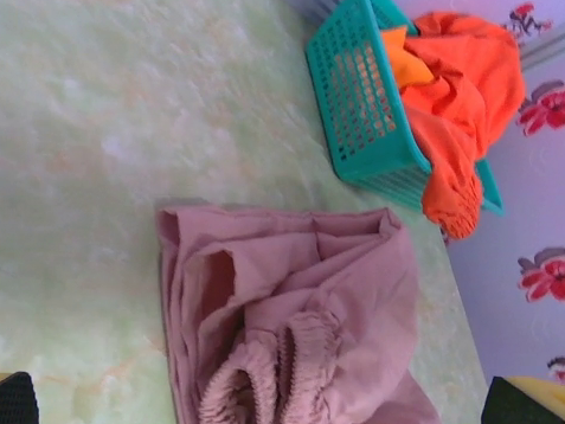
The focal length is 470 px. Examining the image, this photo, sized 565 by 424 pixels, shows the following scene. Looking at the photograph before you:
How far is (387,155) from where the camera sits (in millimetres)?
485

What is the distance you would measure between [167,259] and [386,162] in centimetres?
28.0

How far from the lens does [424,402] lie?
0.423 m

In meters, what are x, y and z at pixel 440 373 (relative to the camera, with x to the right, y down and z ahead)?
(0.195, 0.201, 0.584)

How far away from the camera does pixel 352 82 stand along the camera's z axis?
1.728 ft

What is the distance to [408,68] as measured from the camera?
21.56 inches

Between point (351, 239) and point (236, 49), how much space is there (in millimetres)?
222

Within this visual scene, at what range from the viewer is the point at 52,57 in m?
0.283

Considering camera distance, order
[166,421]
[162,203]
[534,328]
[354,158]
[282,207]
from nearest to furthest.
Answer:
[166,421]
[162,203]
[282,207]
[354,158]
[534,328]

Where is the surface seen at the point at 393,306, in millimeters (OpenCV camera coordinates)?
(93, 80, 398)

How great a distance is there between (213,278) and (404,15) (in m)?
0.496

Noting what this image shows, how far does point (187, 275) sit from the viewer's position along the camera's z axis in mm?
289

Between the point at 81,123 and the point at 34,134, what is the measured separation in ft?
0.112

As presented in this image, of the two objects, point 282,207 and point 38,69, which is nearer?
point 38,69

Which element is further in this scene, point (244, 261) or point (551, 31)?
point (551, 31)

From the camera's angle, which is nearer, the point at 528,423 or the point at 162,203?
the point at 528,423

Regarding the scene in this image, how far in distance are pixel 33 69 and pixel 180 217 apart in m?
0.125

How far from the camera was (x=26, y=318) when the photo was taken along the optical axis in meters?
0.215

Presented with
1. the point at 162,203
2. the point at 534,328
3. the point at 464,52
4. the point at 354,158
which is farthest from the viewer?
the point at 534,328

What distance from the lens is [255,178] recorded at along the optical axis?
0.414m

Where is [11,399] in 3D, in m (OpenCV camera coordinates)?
(-0.050, 0.035, 0.082)

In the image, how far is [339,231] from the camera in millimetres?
441

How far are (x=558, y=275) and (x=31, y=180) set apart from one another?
761 mm
